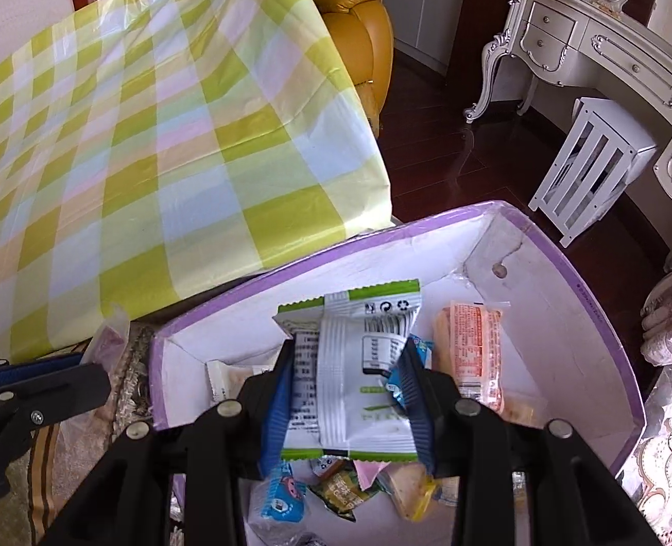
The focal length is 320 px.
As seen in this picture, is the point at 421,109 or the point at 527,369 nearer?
the point at 527,369

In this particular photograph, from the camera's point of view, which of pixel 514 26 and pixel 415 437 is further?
pixel 514 26

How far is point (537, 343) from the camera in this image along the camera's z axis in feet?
0.851

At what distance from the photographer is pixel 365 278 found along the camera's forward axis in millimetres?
261

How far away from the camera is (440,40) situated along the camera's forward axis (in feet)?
4.630

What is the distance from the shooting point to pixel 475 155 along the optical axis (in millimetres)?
1169

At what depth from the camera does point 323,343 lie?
101 mm

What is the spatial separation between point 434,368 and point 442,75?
1887 mm

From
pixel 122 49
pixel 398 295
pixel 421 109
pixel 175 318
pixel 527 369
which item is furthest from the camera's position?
pixel 421 109

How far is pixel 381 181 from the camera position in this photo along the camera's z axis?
209 mm

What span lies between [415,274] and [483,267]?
0.079 m

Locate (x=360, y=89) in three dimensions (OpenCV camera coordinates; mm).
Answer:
(73, -592, 901)

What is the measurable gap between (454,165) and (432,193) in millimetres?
212

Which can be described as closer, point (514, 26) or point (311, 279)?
point (311, 279)

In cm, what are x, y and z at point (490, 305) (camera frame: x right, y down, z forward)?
(16.5, 3.5, 31.0)

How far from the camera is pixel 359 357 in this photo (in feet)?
0.321

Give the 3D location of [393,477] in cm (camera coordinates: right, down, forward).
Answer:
(4.4, 16.6, 21.6)

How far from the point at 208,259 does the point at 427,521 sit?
27.1 cm

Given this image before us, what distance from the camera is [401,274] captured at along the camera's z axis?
0.280 meters

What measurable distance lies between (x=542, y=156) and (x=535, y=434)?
159.6cm

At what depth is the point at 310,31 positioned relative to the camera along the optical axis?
20.8 centimetres

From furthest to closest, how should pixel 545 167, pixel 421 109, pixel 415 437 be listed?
pixel 421 109 → pixel 545 167 → pixel 415 437

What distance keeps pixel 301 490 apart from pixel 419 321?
0.642 feet
